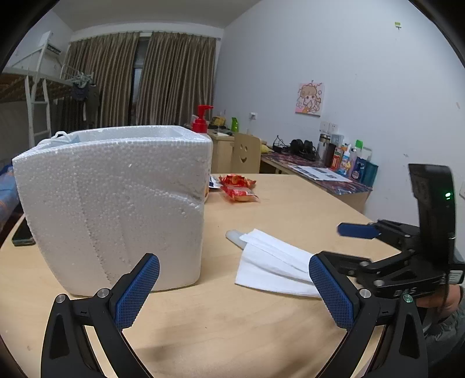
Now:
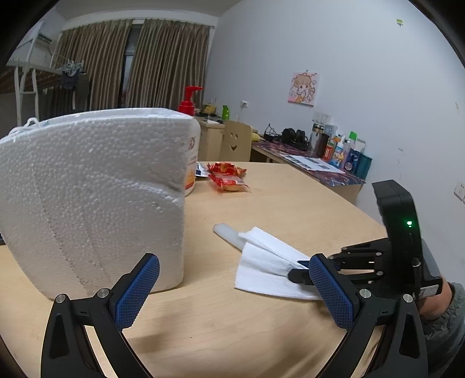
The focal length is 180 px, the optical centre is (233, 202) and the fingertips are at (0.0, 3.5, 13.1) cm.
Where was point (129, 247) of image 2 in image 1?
[156, 246]
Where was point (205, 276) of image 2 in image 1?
[218, 275]
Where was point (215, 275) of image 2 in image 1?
[226, 275]
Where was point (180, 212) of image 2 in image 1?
[201, 217]
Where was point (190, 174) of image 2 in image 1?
[206, 185]
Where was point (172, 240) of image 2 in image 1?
[193, 241]
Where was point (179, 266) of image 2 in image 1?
[197, 265]
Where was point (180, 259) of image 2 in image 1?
[198, 258]
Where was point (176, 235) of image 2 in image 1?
[196, 237]
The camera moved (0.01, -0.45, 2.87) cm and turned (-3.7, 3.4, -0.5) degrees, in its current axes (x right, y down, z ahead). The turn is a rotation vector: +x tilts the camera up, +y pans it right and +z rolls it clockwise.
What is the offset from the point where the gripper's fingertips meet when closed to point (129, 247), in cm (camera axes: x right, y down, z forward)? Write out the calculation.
Same point in image 1: (156, 246)
Lens distortion: too large to triangulate
Depth: about 11.2 cm
Right of the camera: about -7.6 cm
Down from the camera: about 3.3 cm
From the fingertips = (right, down, depth) - fingertips = (-7.6, 3.3, 11.2) - (0.0, 3.5, 13.1) = (-7.6, -0.2, -1.9) cm
Between the fingers? no
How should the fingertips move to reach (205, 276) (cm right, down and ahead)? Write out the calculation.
Same point in image 1: (218, 275)
Lens distortion: small
With the camera's turn undone = (218, 275) rotated by (3.7, -3.4, 0.5) degrees = (207, 262)
Shift in y = 262 - 276 = -14 px
Pixels from centre = 262 - 202 = 60 px
Depth = (focal length * move down - pixels from centre * move ahead) / shift = (180 * (-0.45) - 60 * 2.87) / (-14) = (-81 - 172.2) / (-14) = -253.2 / (-14) = 18.1 cm
Right of the camera: about -3.1 cm
Down from the camera: about 8.0 cm
From the fingertips = (right, down, depth) - fingertips = (-3.1, 8.0, 18.1) - (0.0, 3.5, 13.1) = (-3.1, 4.5, 5.0) cm
Between the fingers? no
